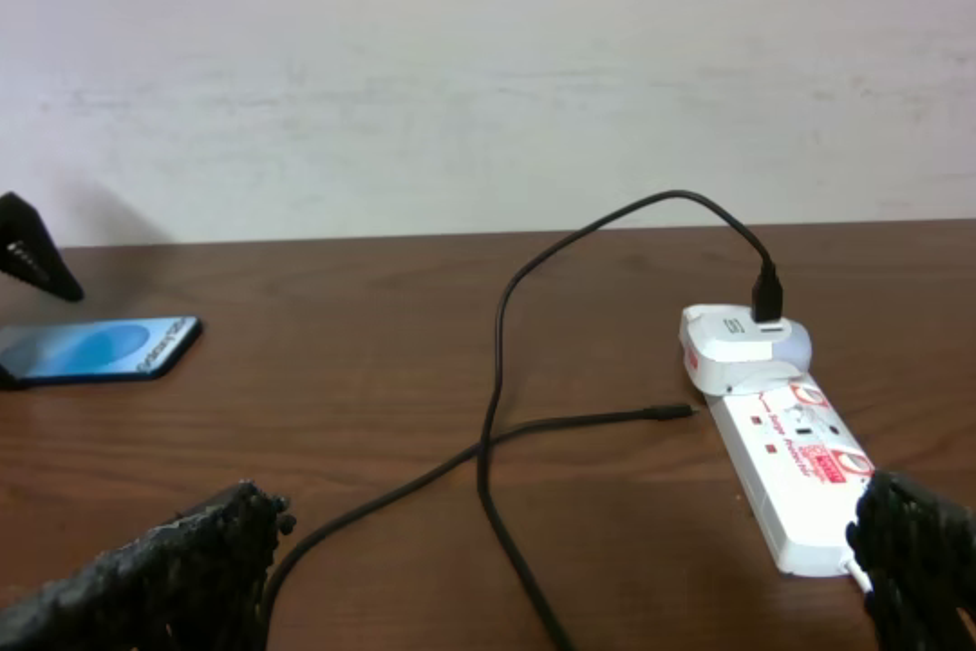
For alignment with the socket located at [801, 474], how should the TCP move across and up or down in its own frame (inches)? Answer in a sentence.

To line the gripper up with the socket located at [801, 474] in its own frame, it should move 4.8 inches right and 4.6 inches down.

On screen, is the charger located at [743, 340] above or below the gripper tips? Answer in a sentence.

The charger located at [743, 340] appears above the gripper tips in the photo.

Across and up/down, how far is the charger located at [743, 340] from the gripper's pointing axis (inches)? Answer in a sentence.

The sideways and vertical offset from the gripper's axis to the charger located at [743, 340] is 4.4 inches right and 3.3 inches down.

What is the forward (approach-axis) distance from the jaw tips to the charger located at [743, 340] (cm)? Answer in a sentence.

Measured along the approach axis, the fingertips are short of the charger located at [743, 340] by 24.2 centimetres.

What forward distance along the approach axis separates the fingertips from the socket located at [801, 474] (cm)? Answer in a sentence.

The axial distance from the jaws to the socket located at [801, 474] is 16.0 centimetres.

